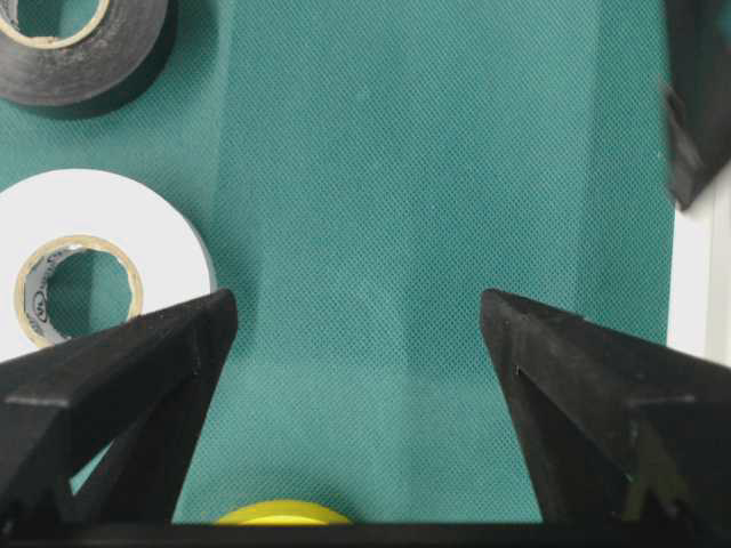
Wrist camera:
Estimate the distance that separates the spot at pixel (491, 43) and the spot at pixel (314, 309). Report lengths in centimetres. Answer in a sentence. The distance of the spot at pixel (491, 43) from the spot at pixel (314, 309) is about 10.5 centimetres.
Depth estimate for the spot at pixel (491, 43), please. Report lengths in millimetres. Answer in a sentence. The camera is separated from the spot at pixel (491, 43) by 244 millimetres.
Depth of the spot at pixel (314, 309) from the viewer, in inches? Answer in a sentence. Measured from the camera, the spot at pixel (314, 309) is 9.4 inches away.
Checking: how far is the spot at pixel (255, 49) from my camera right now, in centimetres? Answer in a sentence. Along the camera's viewing axis, the spot at pixel (255, 49) is 23.8 centimetres out.
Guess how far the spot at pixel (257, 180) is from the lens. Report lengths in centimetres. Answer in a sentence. The spot at pixel (257, 180) has a depth from the camera of 23.8 centimetres.
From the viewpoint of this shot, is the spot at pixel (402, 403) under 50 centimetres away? Yes
